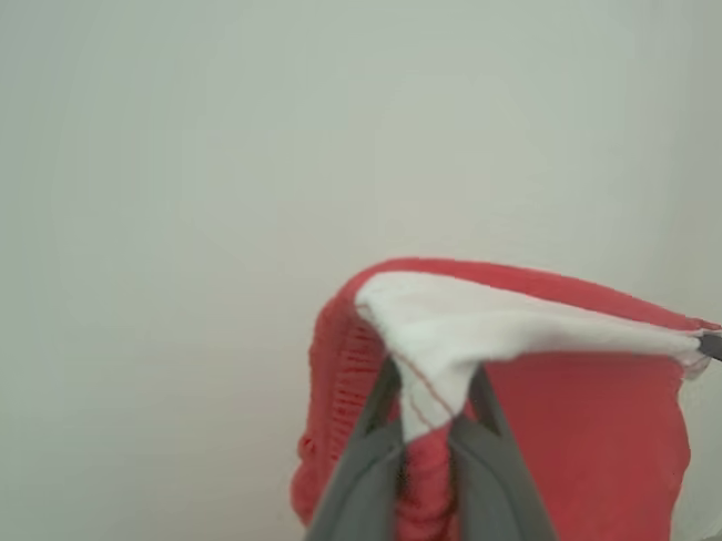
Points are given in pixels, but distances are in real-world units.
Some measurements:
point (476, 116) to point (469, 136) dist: 14 millimetres.
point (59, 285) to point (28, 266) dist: 14 millimetres.
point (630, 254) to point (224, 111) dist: 399 millimetres.
